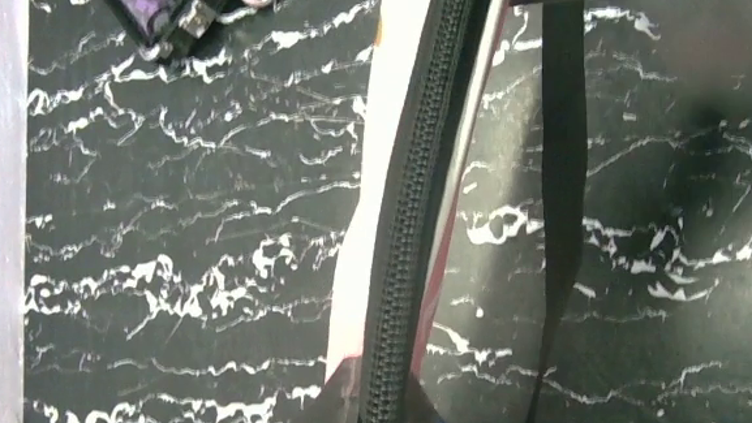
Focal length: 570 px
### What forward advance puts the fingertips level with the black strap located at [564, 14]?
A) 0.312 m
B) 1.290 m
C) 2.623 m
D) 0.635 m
A) 0.312 m

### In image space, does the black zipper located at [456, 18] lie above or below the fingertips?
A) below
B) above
B) above

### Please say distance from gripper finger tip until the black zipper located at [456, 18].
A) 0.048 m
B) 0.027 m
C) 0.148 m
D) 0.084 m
D) 0.084 m

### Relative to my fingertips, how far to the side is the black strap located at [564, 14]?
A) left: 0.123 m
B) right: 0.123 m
B) right: 0.123 m

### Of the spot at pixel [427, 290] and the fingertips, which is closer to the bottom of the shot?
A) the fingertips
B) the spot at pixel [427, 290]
A) the fingertips

